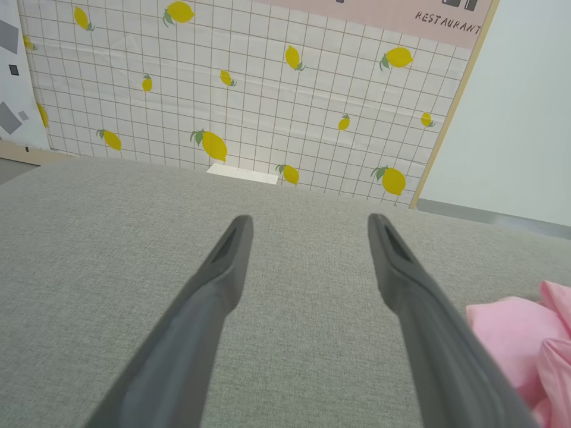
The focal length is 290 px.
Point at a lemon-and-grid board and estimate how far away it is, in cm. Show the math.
Position in the image: (289, 93)
Opposite edges: (29, 57), (443, 121)
Apparent size = sqrt((443 - 29)**2 + (121 - 57)**2) = 419 px
True size ~ 124.2 cm
Distance from the camera = focal length * true size / apparent size = 290 * 124.2 / 419 = 86.0 cm
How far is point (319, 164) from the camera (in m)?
0.929
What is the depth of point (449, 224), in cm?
42.7
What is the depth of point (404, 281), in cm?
7.7
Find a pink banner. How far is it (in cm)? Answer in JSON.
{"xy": [445, 21], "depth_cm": 71.7}
